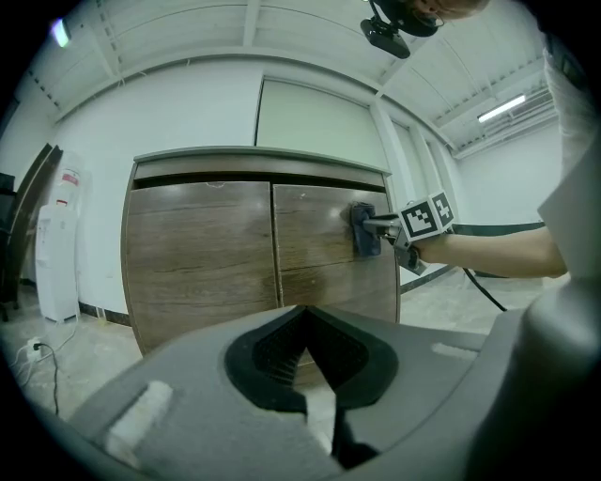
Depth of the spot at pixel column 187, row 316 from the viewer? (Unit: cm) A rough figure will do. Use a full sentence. The distance between the lens and the spot at pixel column 187, row 316 is 23 cm.
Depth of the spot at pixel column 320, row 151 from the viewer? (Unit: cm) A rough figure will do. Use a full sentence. The distance between the lens and the spot at pixel column 320, row 151 is 117 cm.
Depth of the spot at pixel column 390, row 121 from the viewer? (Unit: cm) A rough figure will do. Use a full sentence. The distance between the lens and the spot at pixel column 390, row 121 is 144 cm.
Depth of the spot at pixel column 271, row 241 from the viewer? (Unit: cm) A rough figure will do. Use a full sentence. The distance between the lens and the spot at pixel column 271, row 241 is 30 cm.
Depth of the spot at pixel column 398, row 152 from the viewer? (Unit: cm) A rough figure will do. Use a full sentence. The distance between the lens and the spot at pixel column 398, row 152 is 136 cm.
